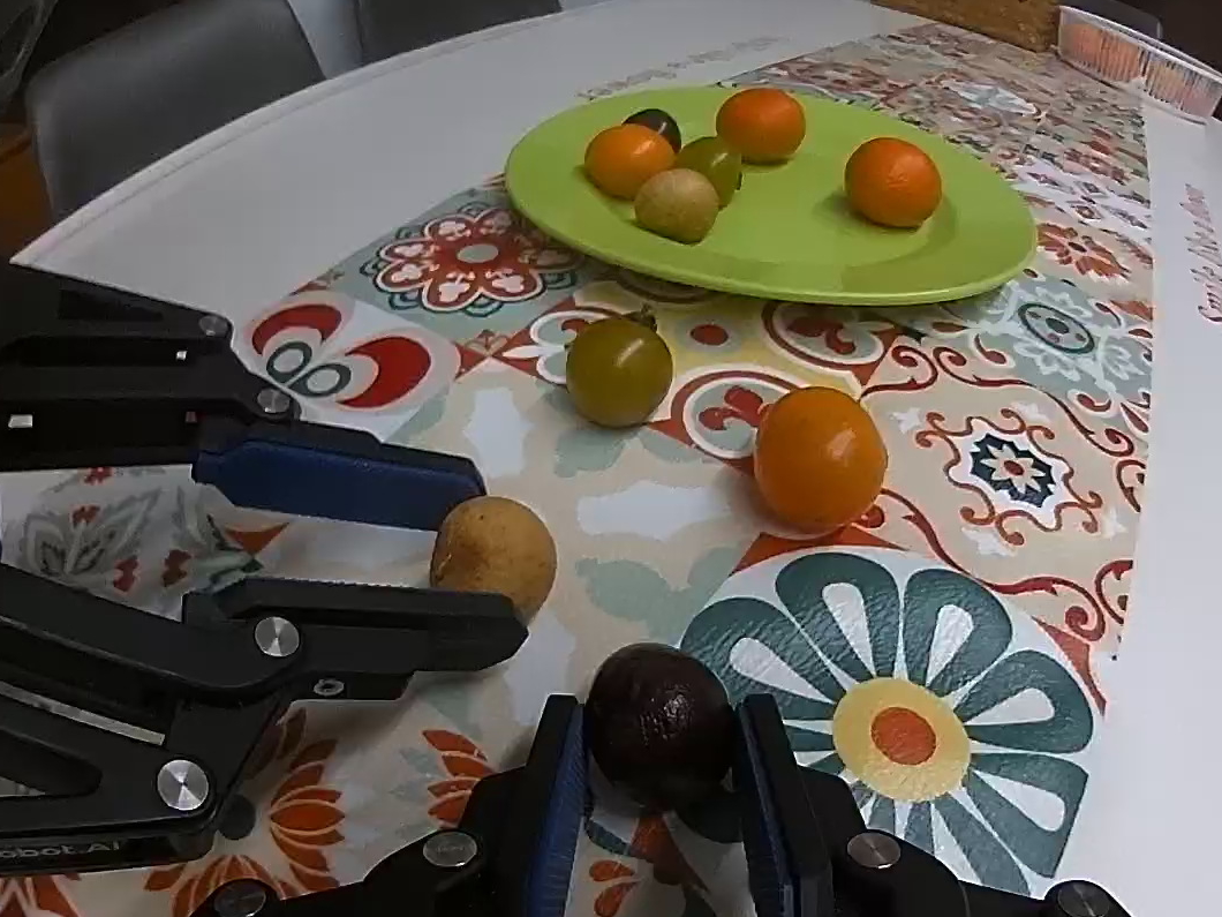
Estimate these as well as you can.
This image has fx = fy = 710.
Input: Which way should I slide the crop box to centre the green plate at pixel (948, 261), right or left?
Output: right
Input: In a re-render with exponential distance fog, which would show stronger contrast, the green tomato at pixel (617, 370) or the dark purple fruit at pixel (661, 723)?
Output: the dark purple fruit
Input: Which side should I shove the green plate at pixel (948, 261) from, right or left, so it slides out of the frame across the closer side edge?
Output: left
